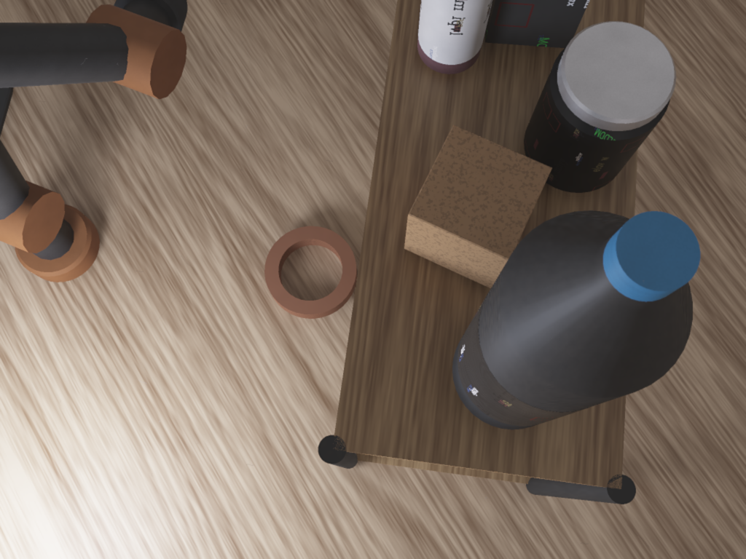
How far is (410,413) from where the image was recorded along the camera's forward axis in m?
0.56

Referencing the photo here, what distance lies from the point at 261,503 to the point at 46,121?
0.56 m

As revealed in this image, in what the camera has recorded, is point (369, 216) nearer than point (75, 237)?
Yes

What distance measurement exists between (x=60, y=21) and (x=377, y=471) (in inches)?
28.43

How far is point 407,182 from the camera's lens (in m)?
0.61

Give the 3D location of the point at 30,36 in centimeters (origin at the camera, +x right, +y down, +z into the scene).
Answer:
(-29.2, -20.7, 63.7)

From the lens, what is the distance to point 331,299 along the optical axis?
877 mm

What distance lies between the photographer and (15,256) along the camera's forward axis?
0.92 metres

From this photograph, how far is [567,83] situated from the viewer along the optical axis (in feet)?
1.62

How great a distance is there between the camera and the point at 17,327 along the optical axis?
0.90m

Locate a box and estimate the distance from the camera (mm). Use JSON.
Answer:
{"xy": [474, 206], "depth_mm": 516}

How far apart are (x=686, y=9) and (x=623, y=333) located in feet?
2.82

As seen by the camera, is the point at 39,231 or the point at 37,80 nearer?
the point at 37,80

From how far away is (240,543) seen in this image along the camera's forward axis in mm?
831

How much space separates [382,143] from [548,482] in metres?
0.37

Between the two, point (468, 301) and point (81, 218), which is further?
point (81, 218)

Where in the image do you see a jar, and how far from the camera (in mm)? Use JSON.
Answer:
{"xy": [599, 104], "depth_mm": 489}

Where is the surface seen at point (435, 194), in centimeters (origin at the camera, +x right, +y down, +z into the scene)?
(4.3, -5.9, 51.9)

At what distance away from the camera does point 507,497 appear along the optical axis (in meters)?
0.84
